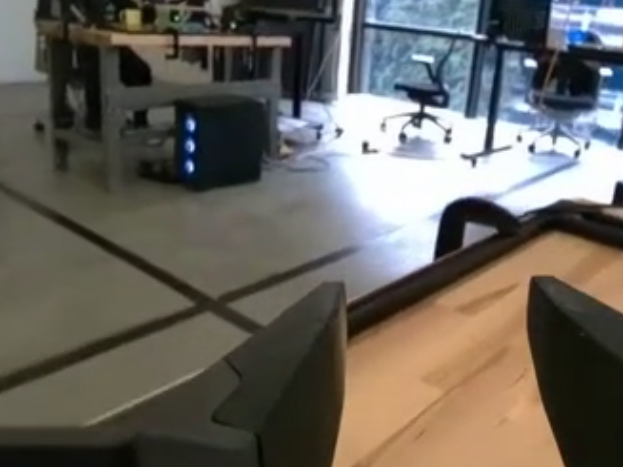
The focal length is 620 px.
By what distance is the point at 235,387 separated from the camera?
0.069 m

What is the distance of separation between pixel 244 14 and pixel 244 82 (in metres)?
0.417

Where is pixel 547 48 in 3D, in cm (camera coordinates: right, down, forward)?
(148.5, -115.9, 368.2)

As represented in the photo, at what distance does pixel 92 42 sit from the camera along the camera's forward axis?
292.8 centimetres

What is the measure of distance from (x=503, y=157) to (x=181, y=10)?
2475 millimetres

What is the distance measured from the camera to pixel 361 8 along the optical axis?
540.9 cm

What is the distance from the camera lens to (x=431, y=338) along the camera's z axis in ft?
1.705

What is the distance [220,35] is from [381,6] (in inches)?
99.14

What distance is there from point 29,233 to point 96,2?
1199mm

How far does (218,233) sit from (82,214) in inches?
26.58

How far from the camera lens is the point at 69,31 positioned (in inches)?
118.66

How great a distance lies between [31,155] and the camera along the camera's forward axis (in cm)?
382.0

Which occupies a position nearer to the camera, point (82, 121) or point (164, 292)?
point (164, 292)

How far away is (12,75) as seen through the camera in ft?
17.132

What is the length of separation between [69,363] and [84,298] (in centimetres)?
41.3

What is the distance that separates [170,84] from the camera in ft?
10.776

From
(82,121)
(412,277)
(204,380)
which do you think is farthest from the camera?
(82,121)

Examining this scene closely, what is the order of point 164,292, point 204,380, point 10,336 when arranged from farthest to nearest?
point 164,292
point 10,336
point 204,380

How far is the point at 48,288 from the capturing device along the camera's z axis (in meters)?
2.333

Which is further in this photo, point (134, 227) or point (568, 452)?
point (134, 227)

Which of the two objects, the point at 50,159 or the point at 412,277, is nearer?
the point at 412,277

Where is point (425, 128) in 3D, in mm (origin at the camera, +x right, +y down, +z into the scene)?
(952, -866, 5005)

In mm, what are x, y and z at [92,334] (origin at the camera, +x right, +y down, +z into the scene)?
(-683, 316, 2052)
